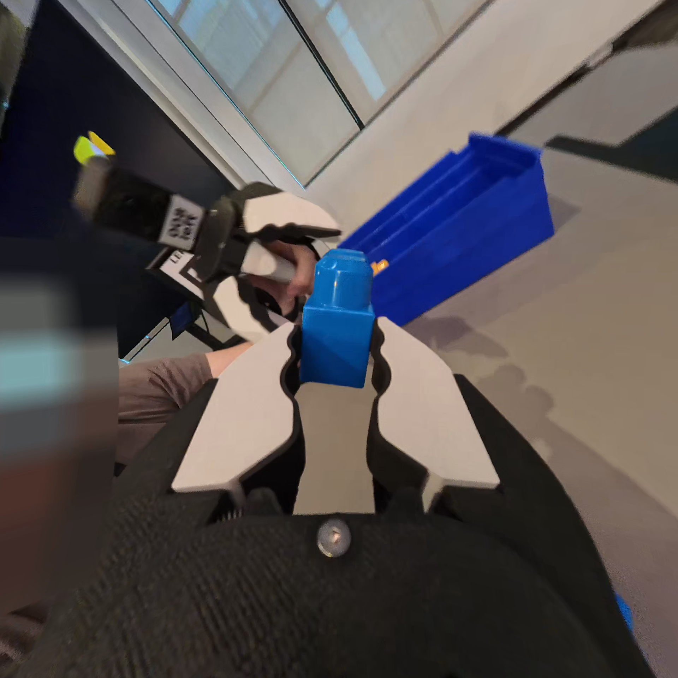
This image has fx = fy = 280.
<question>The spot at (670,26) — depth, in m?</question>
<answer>1.72 m</answer>
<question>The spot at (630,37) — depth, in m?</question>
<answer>1.95 m</answer>
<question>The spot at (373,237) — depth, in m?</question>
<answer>0.54 m</answer>
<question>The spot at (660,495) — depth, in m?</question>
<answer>0.17 m</answer>
